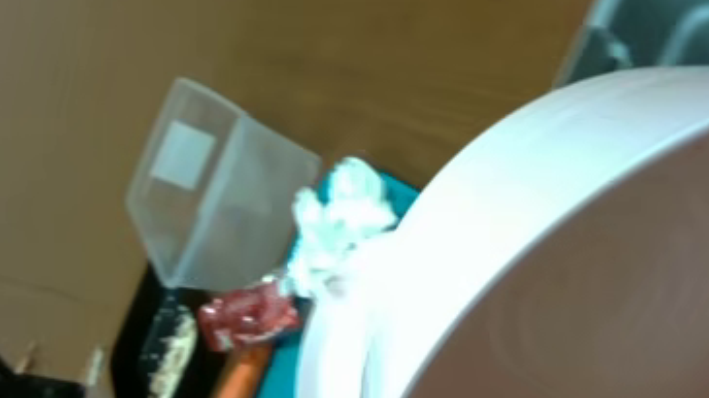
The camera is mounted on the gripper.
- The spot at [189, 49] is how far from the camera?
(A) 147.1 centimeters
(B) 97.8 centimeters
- B
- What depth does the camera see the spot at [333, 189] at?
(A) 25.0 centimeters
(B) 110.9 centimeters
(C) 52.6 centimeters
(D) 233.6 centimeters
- C
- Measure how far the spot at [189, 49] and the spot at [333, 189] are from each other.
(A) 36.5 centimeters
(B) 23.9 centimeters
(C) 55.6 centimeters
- C
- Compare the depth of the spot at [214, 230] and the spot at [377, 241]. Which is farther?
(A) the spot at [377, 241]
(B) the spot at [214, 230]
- B
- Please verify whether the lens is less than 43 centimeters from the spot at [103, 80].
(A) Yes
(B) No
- B
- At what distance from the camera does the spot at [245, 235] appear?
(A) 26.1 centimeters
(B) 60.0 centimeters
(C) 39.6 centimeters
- B
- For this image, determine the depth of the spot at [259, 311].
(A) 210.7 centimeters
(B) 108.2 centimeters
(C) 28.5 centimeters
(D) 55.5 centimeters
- D
